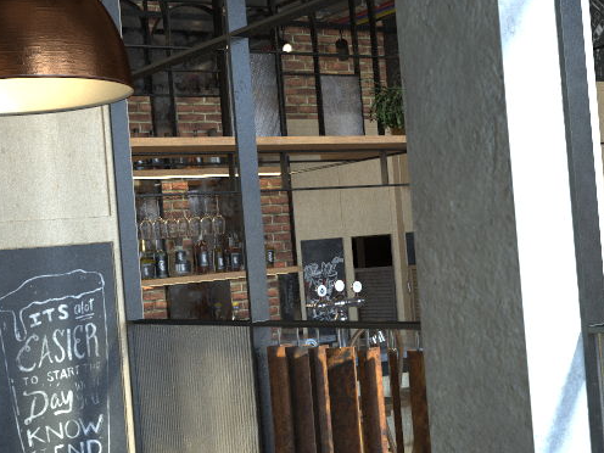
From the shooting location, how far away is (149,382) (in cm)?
289

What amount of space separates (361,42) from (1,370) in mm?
5875

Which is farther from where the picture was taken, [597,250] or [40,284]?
[40,284]

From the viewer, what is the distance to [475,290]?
1.70 m

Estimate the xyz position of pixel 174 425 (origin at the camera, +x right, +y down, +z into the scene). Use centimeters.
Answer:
(-33, 52, 279)

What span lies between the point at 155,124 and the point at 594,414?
563 cm

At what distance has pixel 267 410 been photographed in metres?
2.45

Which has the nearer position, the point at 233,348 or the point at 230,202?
the point at 233,348

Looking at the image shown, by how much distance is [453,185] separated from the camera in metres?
1.73

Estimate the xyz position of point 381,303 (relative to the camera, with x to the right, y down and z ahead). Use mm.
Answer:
(602, 587, 8160)

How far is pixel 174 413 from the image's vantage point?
2782mm

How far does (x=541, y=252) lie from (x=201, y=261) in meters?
5.55

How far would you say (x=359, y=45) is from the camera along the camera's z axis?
8.21m

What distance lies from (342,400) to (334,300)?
3.85m

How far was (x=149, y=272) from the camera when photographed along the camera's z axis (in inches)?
269

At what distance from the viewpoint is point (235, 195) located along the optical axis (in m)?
7.43

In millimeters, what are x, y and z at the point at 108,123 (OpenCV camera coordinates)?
(-537, -285, 2959)

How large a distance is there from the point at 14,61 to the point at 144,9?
5.78 m

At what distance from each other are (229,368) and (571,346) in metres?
1.07

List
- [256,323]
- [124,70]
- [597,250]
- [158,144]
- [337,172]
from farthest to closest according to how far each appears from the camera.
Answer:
[337,172], [158,144], [256,323], [597,250], [124,70]

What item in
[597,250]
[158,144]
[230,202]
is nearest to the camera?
[597,250]

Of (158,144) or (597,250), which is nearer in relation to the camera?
(597,250)

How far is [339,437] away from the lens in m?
2.22
